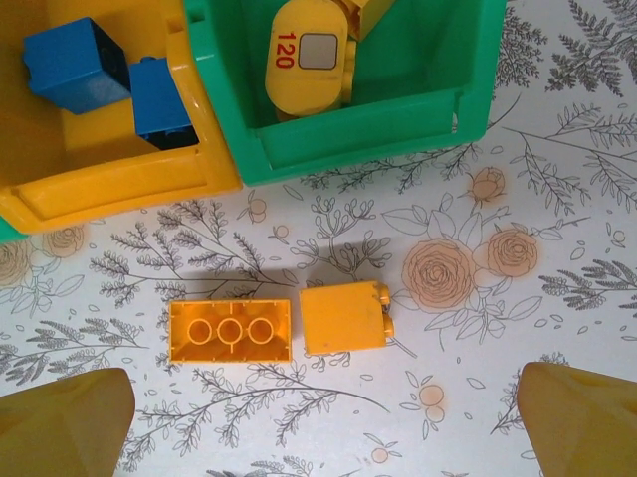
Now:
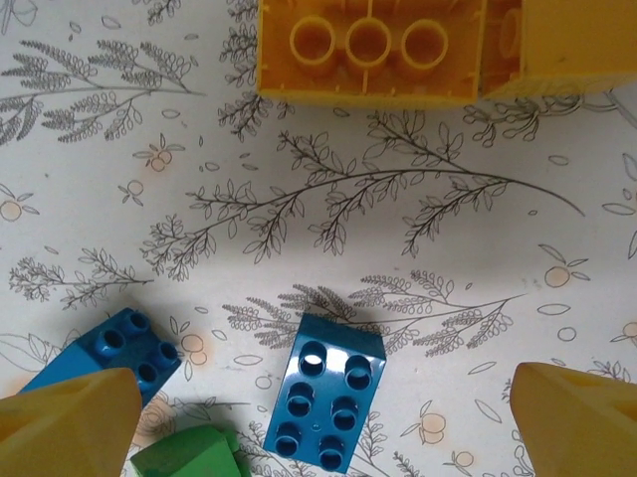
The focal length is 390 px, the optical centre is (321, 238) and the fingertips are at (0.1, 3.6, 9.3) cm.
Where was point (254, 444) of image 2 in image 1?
out of view
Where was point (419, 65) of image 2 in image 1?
[259, 342]
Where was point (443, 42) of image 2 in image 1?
[271, 328]
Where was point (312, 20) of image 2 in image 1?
[198, 320]
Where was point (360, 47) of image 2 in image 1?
[226, 333]
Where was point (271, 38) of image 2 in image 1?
[176, 332]
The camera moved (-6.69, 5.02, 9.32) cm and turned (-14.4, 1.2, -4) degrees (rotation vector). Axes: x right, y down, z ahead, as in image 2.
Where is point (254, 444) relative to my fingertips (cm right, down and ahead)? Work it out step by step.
Same point in image 1: out of view, so can't triangulate
Estimated depth ≈ 16.0 cm
Right of the camera ≈ -2.8 cm
Down from the camera ≈ 8.6 cm
From the fingertips = (right, down, depth) - fingertips = (-2.8, 8.6, 16.0) - (0.1, 3.6, 9.3) = (-2.9, 5.0, 6.7) cm
Between the fingers? no
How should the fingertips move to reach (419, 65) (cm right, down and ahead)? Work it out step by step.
Same point in image 1: (259, 342)
Lens distortion: small
With the camera's turn undone = (259, 342) rotated by (14.4, -1.2, 4) degrees = (249, 237)
Shift in y = 237 - 65 = 172 px
Pixels from centre = 237 - 238 = -1 px
Depth = (focal length × move down - pixels from centre × move ahead) / shift = (390 × 5.02 - (-1) × 9.32) / 172 = (1957.8 - (-9.32)) / 172 = 1967.12 / 172 = 11.4 cm
Right of the camera = (x - centre x) × depth / focal length = (419 - 321) × 11.4 / 390 = 2.9 cm
Down from the camera = (y - centre y) × depth / focal length = (65 - 238) × 11.4 / 390 = -5.1 cm
From the fingertips = (right, down, depth) - fingertips = (2.9, -5.1, 11.4) - (0.1, 3.6, 9.3) = (2.8, -8.7, 2.1) cm
Between the fingers? no
